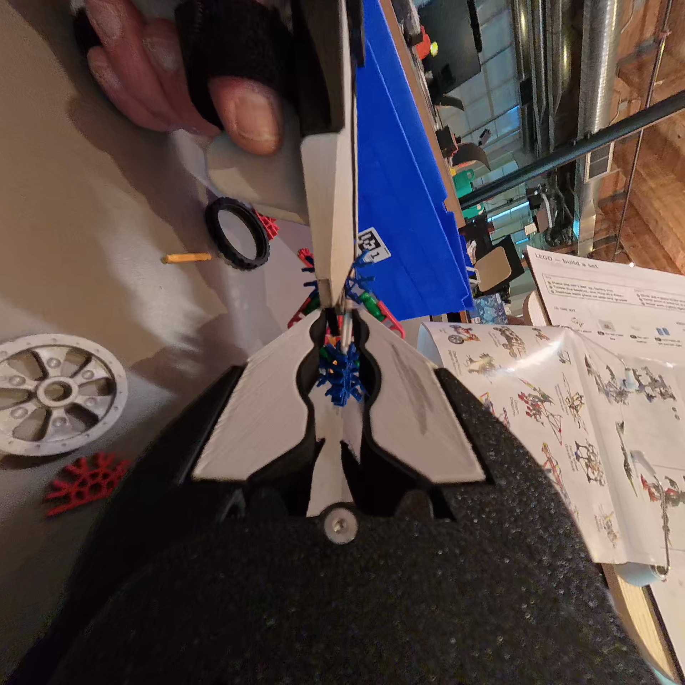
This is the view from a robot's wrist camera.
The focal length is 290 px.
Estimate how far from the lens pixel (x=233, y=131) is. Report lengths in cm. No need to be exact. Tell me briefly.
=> 10 centimetres from the camera.
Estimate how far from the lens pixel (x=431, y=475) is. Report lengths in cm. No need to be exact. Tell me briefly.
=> 6 centimetres from the camera.
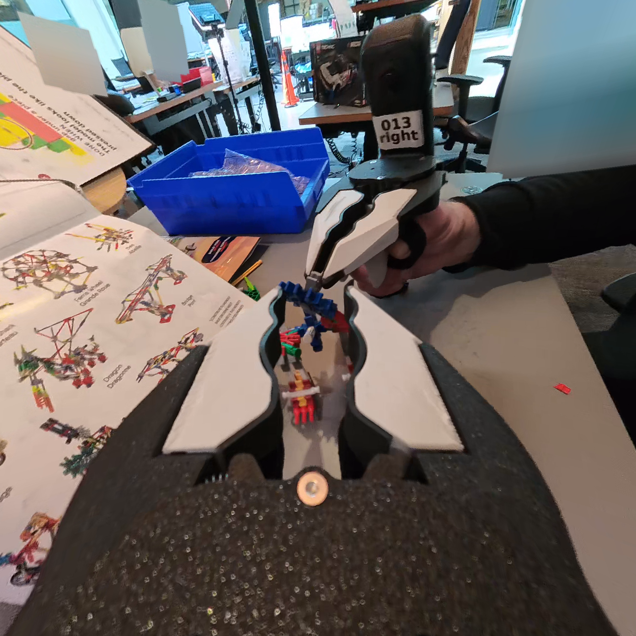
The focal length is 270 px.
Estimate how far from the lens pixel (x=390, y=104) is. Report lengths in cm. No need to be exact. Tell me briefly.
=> 20 centimetres from the camera.
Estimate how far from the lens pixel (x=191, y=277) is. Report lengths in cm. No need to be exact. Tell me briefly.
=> 19 centimetres from the camera.
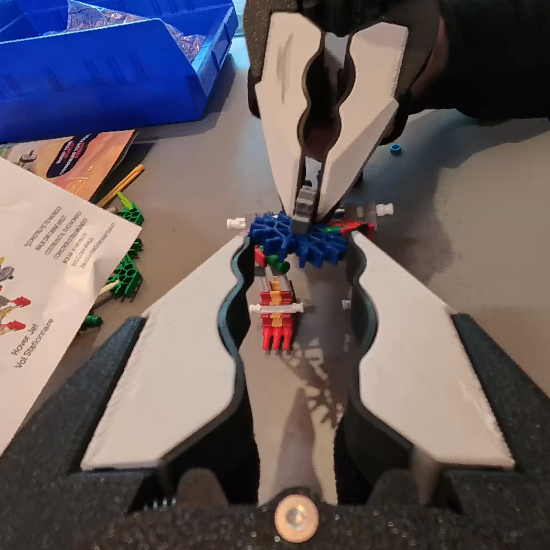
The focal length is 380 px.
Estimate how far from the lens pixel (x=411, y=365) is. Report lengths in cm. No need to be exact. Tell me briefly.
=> 8 centimetres from the camera.
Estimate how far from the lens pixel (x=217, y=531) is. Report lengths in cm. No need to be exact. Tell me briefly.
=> 5 centimetres from the camera.
